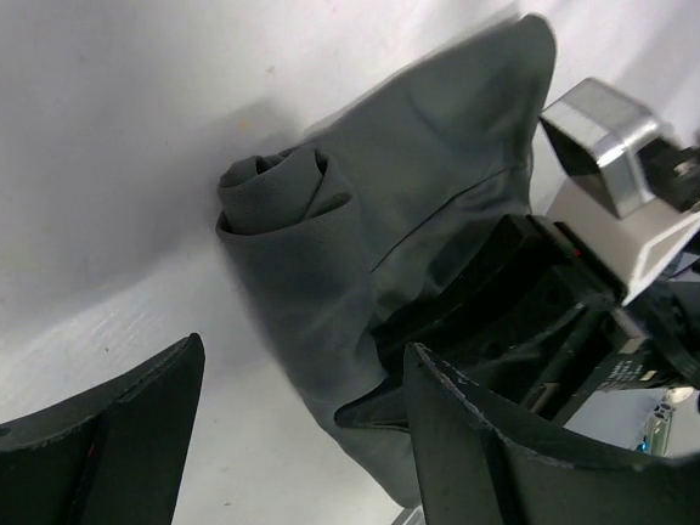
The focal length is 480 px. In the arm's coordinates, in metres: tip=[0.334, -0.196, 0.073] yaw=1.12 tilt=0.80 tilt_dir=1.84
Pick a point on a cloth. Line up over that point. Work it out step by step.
Cloth: at (343, 227)
Where the gripper would land: (213, 289)
Offset right in the picture ≈ 0.043 m
Offset up in the picture ≈ 0.026 m
Picture right, in the arm's axes = (cos(yaw), sin(yaw)) = (cos(1.12), sin(1.12)) = (0.436, 0.900)
Picture up, in the arm's axes = (-sin(yaw), cos(yaw)) = (-0.900, 0.436)
Move = offset right · picture right + offset up · picture up = 0.043 · (0.436, 0.900) + 0.026 · (-0.900, 0.436) = (-0.005, 0.050) m
Target = tip + move = (0.334, -0.196) + (-0.005, 0.050) = (0.329, -0.146) m
Length of the move = √((-0.005)² + 0.050²) = 0.050 m
Lined up before moving (within 0.02 m)? 0.050 ≥ 0.02, so no
